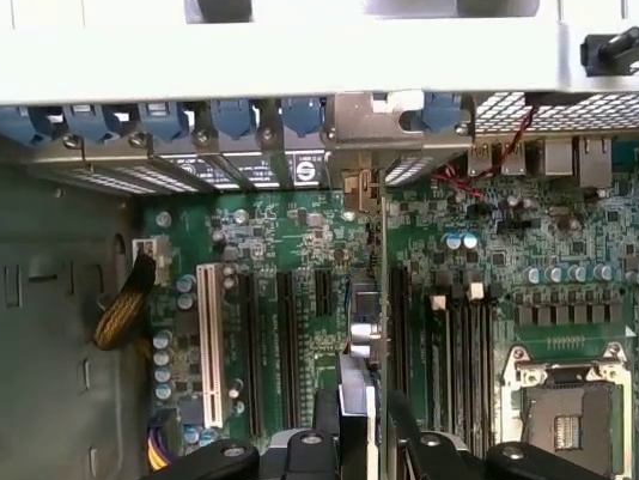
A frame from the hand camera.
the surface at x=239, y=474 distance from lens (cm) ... 9
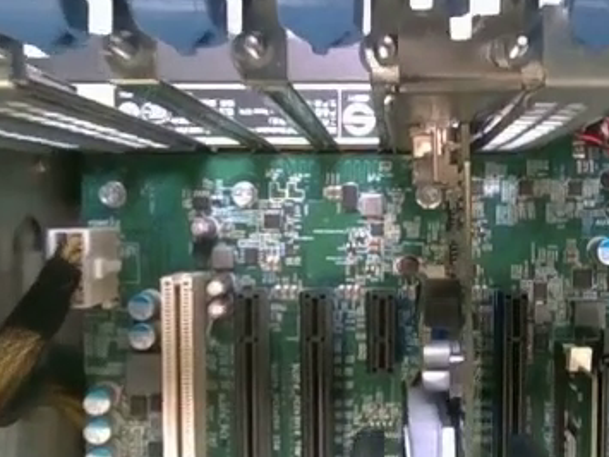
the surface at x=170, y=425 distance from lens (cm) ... 21
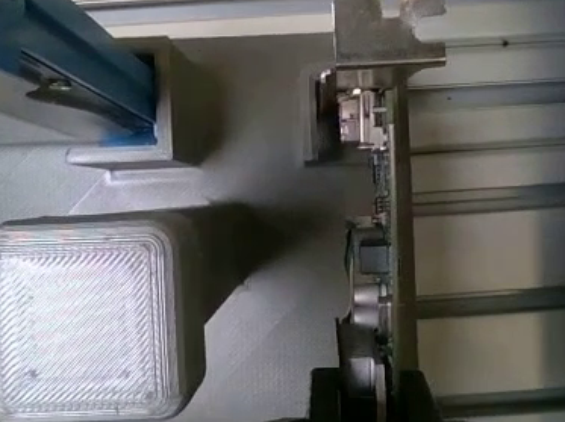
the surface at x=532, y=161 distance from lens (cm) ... 22
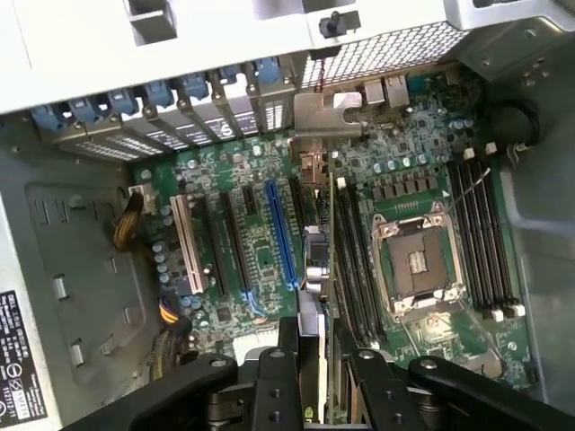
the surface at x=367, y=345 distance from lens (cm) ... 31
